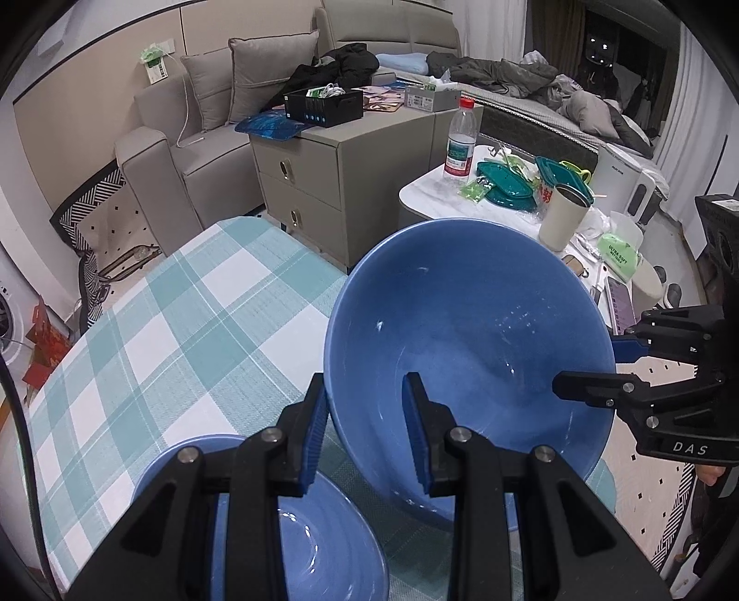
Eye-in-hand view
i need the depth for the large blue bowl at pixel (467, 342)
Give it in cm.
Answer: 18.0 cm.
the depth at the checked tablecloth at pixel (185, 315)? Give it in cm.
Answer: 29.8 cm.
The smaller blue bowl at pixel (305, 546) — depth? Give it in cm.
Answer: 14.6 cm.
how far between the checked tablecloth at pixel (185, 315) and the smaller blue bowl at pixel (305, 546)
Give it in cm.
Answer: 28.5 cm.
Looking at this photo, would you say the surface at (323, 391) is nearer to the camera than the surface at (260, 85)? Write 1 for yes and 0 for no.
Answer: 1
